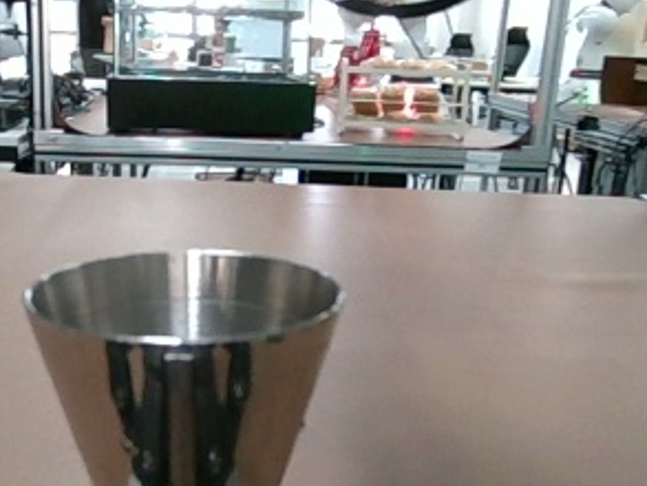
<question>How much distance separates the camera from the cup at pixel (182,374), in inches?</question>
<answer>3.9 inches</answer>
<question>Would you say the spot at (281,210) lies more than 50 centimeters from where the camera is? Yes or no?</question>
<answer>Yes</answer>
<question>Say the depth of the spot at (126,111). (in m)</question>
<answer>1.948 meters</answer>
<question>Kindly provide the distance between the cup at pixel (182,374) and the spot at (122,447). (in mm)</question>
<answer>15 millimeters</answer>
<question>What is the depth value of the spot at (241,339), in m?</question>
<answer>0.100 meters</answer>
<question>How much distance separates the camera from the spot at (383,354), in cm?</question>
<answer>65.7 centimeters</answer>
